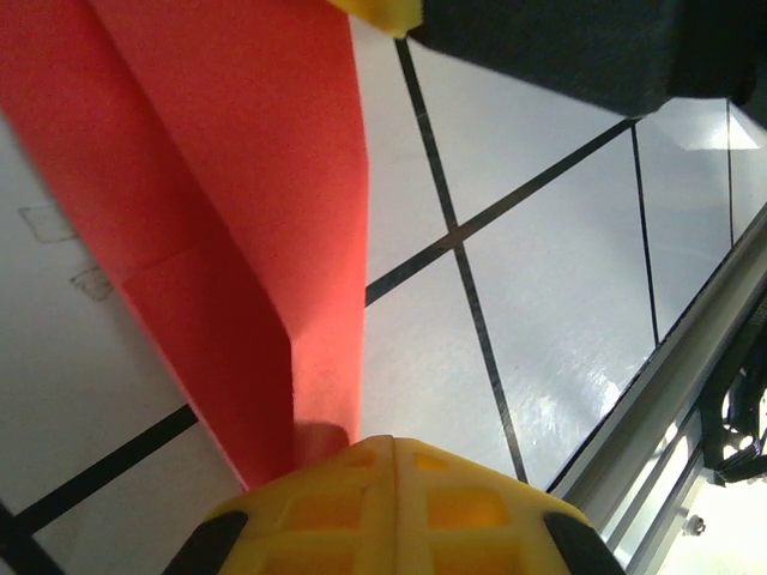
Q1. Which one, up or down in the camera frame, makes the tool point straight at the red sheet seen at [189, 131]?
[a] down [b] up
A1. b

Q2. Which direction and how far sideways to align the fingertips with the red sheet seen at [189, 131]?
[a] 3 cm to the right [b] 3 cm to the left
A2. b

Q3. Tool tip moves 2 cm along its heading. Still short of the red sheet seen at [189, 131] afterwards?
[a] Yes [b] No
A3. b

